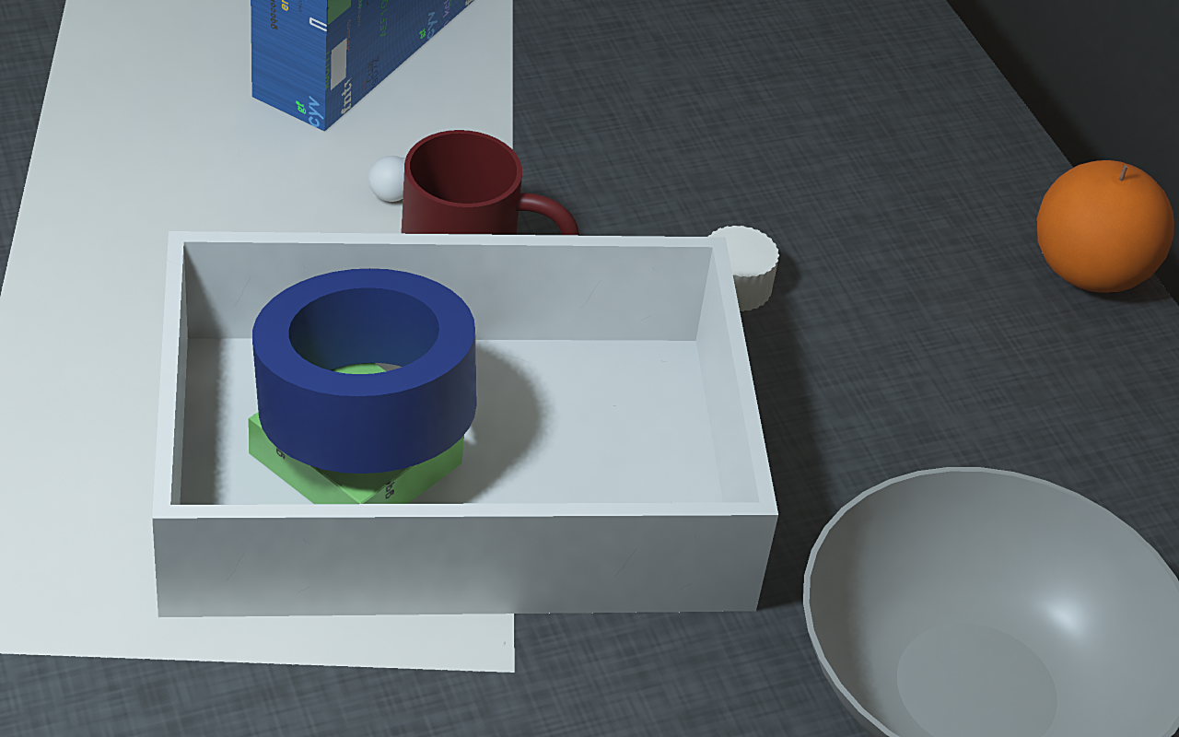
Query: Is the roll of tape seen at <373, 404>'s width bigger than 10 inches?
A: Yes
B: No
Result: B
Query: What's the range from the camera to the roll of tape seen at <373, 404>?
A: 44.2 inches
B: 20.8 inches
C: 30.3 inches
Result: A
